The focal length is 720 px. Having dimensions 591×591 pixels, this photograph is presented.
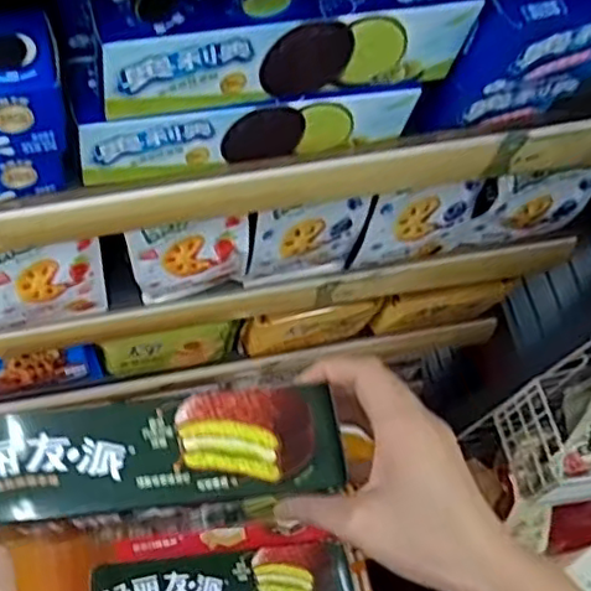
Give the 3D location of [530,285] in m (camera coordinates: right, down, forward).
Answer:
(0.246, -0.003, 0.864)

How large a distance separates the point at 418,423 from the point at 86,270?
302mm

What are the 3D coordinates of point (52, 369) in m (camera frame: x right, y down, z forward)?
(-0.255, 0.077, 0.726)

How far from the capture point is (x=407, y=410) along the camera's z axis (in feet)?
1.235

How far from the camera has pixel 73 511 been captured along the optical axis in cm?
35.9

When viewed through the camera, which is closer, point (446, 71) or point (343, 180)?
point (446, 71)

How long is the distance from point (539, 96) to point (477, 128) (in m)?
0.039

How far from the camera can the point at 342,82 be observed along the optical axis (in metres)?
0.457

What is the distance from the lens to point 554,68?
19.05 inches

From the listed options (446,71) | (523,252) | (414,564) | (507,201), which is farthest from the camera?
(523,252)

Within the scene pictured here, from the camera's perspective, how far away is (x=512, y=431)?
828 millimetres

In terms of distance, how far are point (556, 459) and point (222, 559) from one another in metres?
0.352

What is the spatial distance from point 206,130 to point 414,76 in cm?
12.6

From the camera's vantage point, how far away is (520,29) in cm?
44.3

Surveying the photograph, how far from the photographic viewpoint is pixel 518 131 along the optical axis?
21.41 inches

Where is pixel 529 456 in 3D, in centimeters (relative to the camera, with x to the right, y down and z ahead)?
(23.4, 17.1, 79.1)

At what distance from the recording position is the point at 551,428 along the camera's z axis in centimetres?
76.0

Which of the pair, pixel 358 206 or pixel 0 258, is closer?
pixel 0 258

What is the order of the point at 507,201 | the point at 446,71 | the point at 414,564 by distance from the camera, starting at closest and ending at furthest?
the point at 414,564 → the point at 446,71 → the point at 507,201

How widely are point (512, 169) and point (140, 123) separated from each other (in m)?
0.275

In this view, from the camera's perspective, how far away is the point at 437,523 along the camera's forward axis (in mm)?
353

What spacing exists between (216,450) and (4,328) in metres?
0.281

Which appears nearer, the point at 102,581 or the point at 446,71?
the point at 446,71
